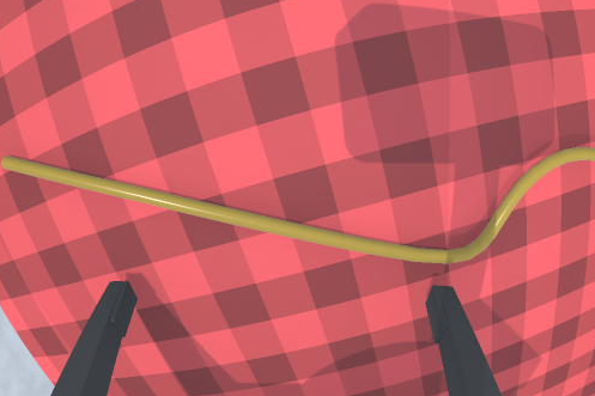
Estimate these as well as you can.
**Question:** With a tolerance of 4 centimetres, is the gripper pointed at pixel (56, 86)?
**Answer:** No

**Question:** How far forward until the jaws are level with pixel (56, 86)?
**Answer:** 3.1 centimetres

